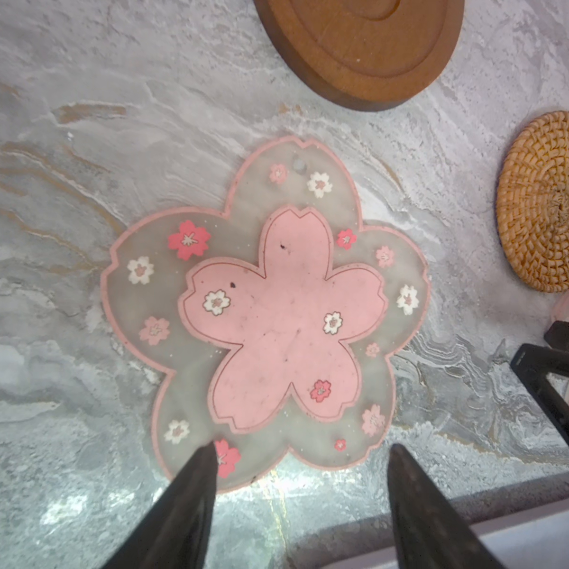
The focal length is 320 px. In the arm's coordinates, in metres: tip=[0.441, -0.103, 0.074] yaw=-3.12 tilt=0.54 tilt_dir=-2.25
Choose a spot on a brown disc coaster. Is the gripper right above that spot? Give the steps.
Brown disc coaster: pixel (367, 52)
Going straight down, the gripper lands at: (258, 389)
Offset right in the picture ≈ 0.050 m
Offset up in the picture ≈ 0.145 m
Picture right, in the arm's axes = (cos(yaw), sin(yaw)) = (cos(-3.12), sin(-3.12)) = (-1.000, -0.022)
Picture up, in the arm's axes = (-sin(yaw), cos(yaw)) = (0.022, -1.000)
Move = offset right × picture right + offset up × picture up = 0.050 × (-1.000, -0.022) + 0.145 × (0.022, -1.000) = (-0.047, -0.146) m
New position = tip + move = (0.441, -0.103) + (-0.047, -0.146) = (0.394, -0.249) m
Distance to move = √((-0.047)² + (-0.146)²) = 0.153 m
Lined up (within 0.02 m)? 0.153 ≥ 0.02, so no
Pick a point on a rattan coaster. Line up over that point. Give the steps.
Rattan coaster: pixel (554, 200)
Going straight down, the gripper lands at: (258, 389)
Offset right in the picture ≈ 0.192 m
Offset up in the picture ≈ 0.090 m
Picture right, in the arm's axes = (cos(yaw), sin(yaw)) = (cos(-3.12), sin(-3.12)) = (-1.000, -0.022)
Picture up, in the arm's axes = (-sin(yaw), cos(yaw)) = (0.022, -1.000)
Move = offset right × picture right + offset up × picture up = 0.192 × (-1.000, -0.022) + 0.090 × (0.022, -1.000) = (-0.190, -0.094) m
New position = tip + move = (0.441, -0.103) + (-0.190, -0.094) = (0.251, -0.197) m
Distance to move = √((-0.190)² + (-0.094)²) = 0.212 m
Lined up before moving (within 0.02 m)? 0.212 ≥ 0.02, so no
